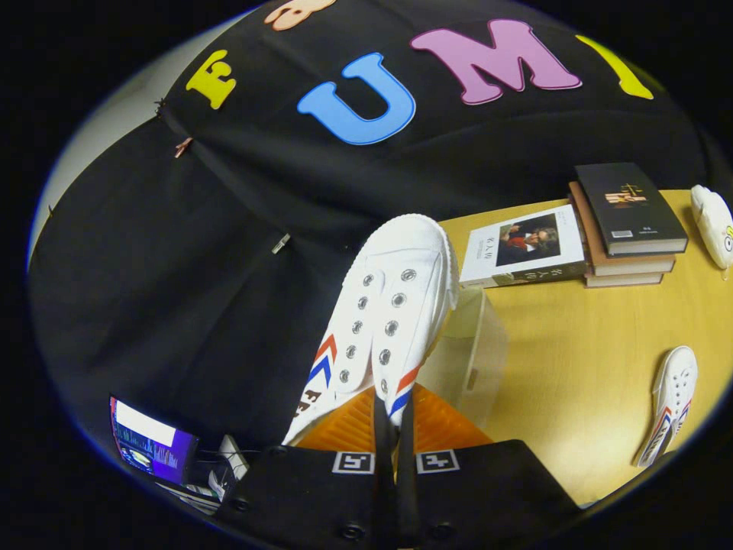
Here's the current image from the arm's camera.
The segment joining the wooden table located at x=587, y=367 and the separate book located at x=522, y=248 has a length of 29.9 cm.
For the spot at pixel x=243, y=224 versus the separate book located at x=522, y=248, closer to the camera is the separate book located at x=522, y=248.
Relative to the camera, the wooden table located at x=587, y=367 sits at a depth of 25.3 cm.
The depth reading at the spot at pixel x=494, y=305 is 46.7 cm.
